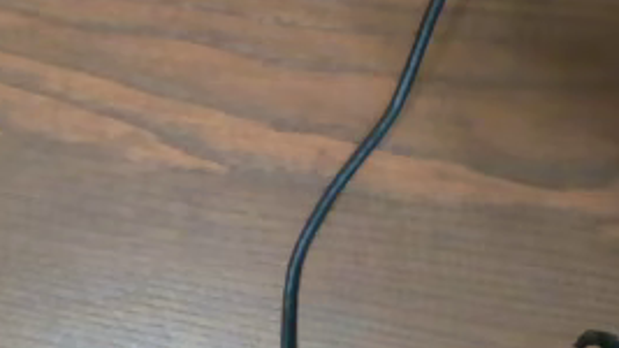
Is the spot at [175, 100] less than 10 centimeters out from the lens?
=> No
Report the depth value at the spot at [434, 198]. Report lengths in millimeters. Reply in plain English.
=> The estimated depth of the spot at [434, 198] from the camera is 295 millimeters.
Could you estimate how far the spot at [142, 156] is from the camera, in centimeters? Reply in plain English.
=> The spot at [142, 156] has a depth from the camera of 30.4 centimeters.
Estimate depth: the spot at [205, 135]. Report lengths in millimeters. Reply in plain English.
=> The distance from the camera to the spot at [205, 135] is 304 millimeters.
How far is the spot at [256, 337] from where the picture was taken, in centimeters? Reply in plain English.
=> The estimated depth of the spot at [256, 337] from the camera is 29.1 centimeters.
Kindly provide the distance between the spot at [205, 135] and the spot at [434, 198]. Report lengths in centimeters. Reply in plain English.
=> The vector from the spot at [205, 135] to the spot at [434, 198] has a length of 9.2 centimeters.
